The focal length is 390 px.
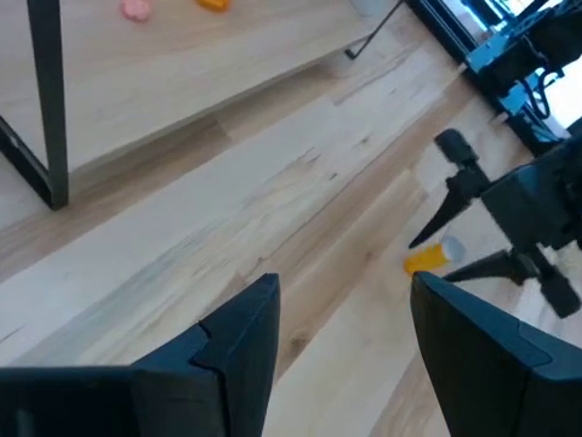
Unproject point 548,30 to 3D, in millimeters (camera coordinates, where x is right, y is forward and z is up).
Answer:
(374, 549, 272)

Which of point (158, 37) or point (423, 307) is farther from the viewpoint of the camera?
point (158, 37)

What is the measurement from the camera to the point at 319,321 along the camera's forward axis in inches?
13.33

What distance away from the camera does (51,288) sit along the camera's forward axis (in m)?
0.260

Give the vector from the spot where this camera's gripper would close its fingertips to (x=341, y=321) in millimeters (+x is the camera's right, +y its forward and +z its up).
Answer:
(30, 240, -71)

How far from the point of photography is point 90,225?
0.938ft

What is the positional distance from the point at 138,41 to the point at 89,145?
105mm

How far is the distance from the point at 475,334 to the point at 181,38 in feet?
1.114

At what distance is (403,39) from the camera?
1.972 ft

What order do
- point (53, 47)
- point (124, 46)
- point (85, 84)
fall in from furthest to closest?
point (124, 46), point (85, 84), point (53, 47)

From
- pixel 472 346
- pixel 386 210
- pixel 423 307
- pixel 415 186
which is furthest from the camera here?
pixel 415 186

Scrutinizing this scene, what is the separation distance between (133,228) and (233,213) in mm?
82

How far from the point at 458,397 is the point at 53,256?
0.887 ft

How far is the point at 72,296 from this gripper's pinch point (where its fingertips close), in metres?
0.224

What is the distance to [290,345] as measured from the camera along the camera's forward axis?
0.318m

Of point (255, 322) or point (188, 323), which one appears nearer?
point (255, 322)

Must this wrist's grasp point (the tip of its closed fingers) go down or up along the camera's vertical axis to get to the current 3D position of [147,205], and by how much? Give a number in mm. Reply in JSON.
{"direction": "up", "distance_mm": 30}

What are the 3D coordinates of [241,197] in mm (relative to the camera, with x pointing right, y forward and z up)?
(-43, 353, 19)

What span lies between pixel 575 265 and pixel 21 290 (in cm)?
67.9

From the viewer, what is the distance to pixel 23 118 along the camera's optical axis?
24.9cm

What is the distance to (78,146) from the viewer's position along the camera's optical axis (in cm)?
25.7

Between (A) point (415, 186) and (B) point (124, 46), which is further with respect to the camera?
(A) point (415, 186)

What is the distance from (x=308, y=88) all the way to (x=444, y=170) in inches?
8.28

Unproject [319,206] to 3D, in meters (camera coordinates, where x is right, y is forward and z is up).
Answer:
(0.029, 0.390, 0.011)

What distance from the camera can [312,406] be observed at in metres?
0.305

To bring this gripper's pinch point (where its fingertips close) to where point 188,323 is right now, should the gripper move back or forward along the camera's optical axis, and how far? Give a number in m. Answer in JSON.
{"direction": "forward", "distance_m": 0.181}

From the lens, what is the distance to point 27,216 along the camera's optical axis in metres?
0.270
